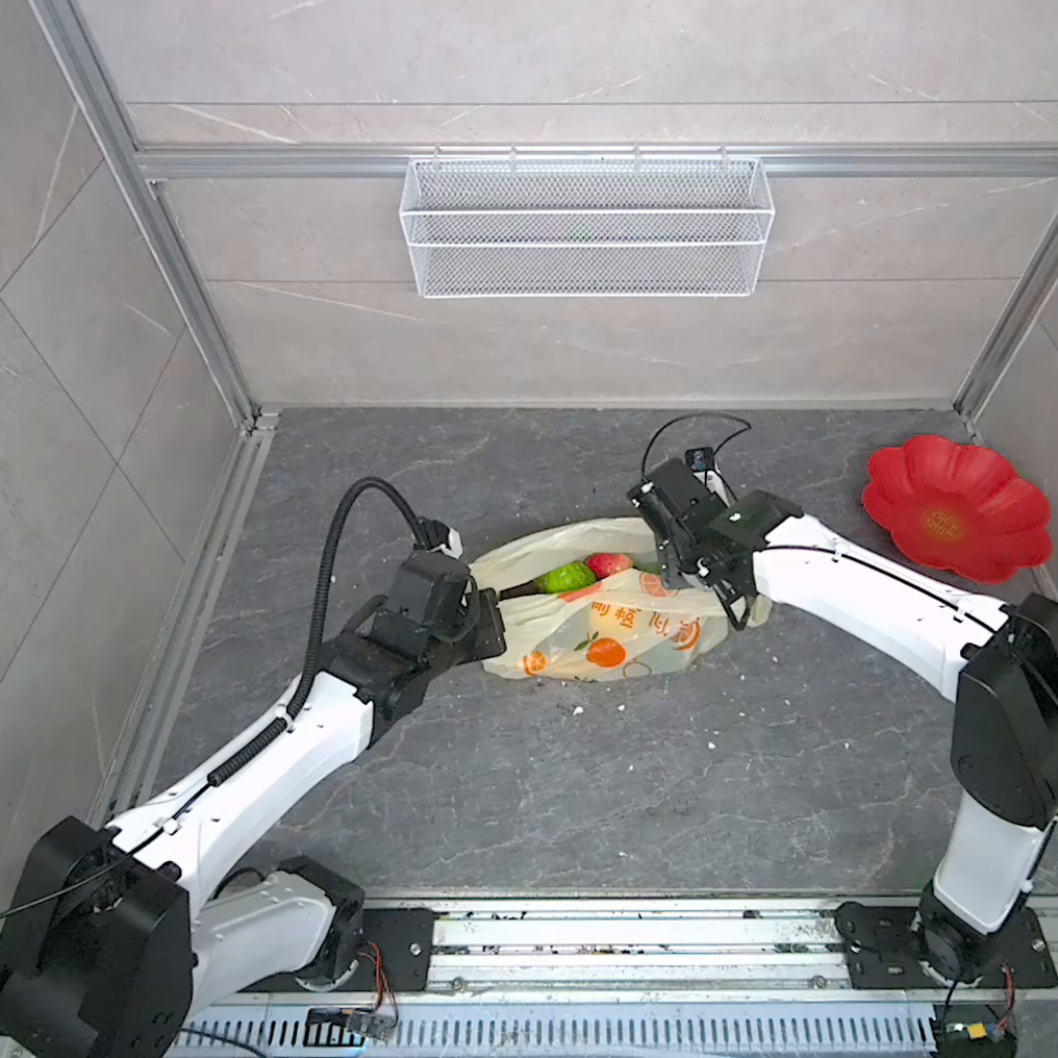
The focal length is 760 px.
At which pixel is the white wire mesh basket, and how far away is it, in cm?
(513, 218), 98.7 cm
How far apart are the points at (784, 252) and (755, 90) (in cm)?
23.4
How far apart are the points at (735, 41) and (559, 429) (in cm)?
58.9
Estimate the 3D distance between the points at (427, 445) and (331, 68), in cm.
52.9
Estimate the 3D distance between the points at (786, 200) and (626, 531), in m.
0.497
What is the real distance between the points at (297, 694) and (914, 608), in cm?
43.9
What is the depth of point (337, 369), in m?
1.213
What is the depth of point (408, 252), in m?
0.907
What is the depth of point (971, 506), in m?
1.112
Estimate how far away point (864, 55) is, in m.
0.857
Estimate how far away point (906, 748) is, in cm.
88.4
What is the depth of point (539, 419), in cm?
121.9
